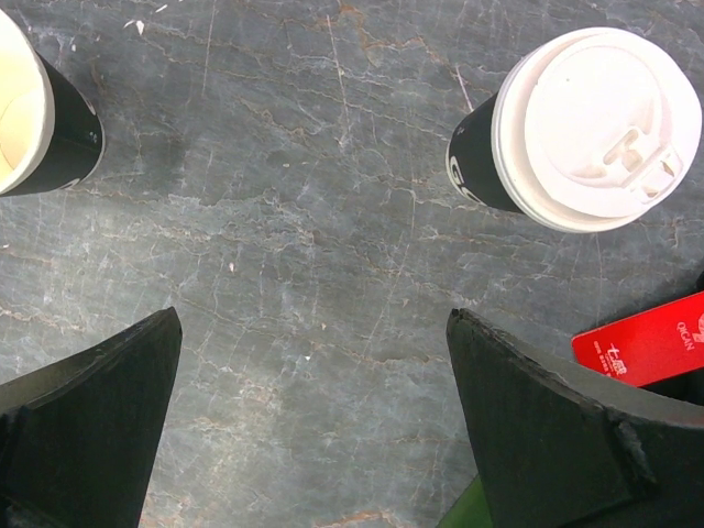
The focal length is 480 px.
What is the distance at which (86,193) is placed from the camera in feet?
0.944

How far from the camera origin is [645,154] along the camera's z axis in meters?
0.215

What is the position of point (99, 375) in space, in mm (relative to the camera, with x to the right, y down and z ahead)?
(-50, 22, 91)

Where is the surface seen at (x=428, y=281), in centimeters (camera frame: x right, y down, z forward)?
(5.1, 1.2, 32.9)

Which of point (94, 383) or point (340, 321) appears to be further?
point (340, 321)

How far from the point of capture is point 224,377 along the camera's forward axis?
0.314 m

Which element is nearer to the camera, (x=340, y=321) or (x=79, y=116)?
(x=79, y=116)

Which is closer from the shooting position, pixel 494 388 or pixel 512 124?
pixel 494 388

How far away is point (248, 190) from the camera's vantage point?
30.3 centimetres

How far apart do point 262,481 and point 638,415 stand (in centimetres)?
30.4

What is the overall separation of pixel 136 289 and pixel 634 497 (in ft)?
0.962

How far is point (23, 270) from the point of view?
28.6 centimetres

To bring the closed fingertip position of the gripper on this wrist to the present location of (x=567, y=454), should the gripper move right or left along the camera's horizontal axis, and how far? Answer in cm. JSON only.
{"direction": "right", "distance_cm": 4.8}

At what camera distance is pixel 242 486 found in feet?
1.062

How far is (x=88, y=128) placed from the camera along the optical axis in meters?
0.249

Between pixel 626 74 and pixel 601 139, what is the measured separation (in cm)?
2.8

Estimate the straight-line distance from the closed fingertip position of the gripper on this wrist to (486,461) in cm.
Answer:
6.3

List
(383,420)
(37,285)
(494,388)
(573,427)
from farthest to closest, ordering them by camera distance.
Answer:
1. (383,420)
2. (37,285)
3. (494,388)
4. (573,427)

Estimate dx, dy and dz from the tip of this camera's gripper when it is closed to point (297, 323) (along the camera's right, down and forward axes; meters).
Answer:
(-0.024, 0.023, 0.169)

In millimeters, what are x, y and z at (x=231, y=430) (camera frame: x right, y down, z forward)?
(-83, 114, 318)

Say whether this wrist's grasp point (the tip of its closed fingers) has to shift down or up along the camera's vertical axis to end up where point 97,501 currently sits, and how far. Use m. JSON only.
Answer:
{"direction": "down", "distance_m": 0.030}

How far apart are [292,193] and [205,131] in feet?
0.220

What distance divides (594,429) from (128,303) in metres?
0.289

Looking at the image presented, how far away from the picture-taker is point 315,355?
1.057 ft

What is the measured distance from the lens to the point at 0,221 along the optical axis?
281 mm

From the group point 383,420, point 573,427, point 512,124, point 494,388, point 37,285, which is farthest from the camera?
point 383,420

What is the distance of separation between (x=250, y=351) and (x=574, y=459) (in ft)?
0.849
